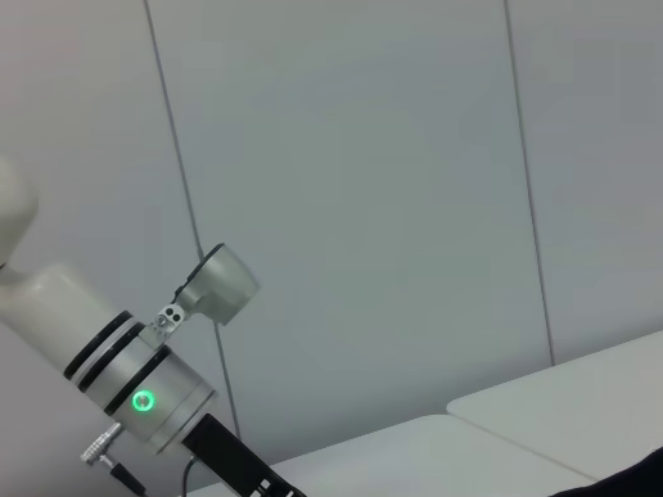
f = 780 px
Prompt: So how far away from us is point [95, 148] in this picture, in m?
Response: Roughly 0.76 m

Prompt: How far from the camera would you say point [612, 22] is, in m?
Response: Roughly 0.93 m

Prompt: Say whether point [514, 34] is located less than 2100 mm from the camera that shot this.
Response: Yes

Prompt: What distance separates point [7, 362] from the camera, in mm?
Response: Roughly 754 mm

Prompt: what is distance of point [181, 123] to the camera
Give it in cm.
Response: Roughly 79 cm

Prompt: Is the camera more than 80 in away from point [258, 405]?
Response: No

